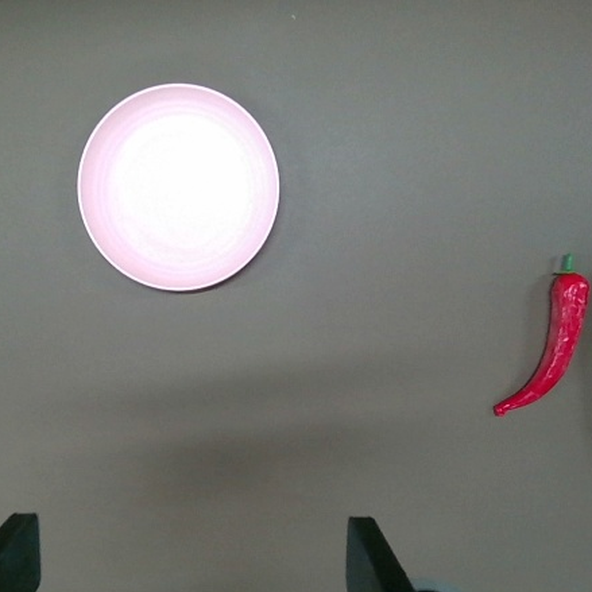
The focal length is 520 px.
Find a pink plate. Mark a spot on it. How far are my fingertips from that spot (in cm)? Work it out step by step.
Where the fingertips would meet: pixel (195, 527), depth ≈ 16.4 cm
Pink plate: pixel (177, 178), depth ≈ 52.1 cm
Ahead = object depth − fingertip depth = 52.1 − 16.4 = 35.7 cm
Right of the fingertips ≈ -4.0 cm
Down from the fingertips ≈ -21.3 cm
Straight-line distance = √(ahead² + right² + down²) = √(35.7² + (-4.0)² + (-21.3)²) = 41.8 cm
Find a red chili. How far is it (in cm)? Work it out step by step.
Location: (569, 290)
Edge pixels: (521, 406), (582, 276)
Apparent size = √((582 − 521)² + (406 − 276)²) = 144 px
True size ≈ 14.1 cm
Distance from the camera = focal length × true size ÷ apparent size = 520 × 14.1 ÷ 144 = 50.9 cm
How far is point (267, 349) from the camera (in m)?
0.546
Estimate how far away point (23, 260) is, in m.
0.545
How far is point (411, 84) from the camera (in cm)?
51.0
